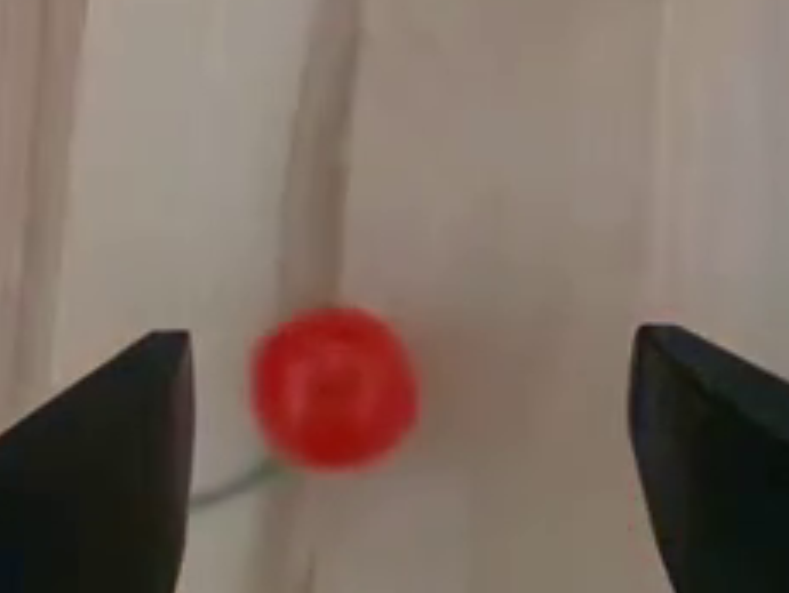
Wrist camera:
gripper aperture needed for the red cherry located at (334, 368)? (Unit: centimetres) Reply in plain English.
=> Edge to edge, the red cherry located at (334, 368) spans 2.3 cm.
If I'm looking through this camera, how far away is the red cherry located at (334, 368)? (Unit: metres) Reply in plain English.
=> Looking through the camera, the red cherry located at (334, 368) is about 0.157 m away.
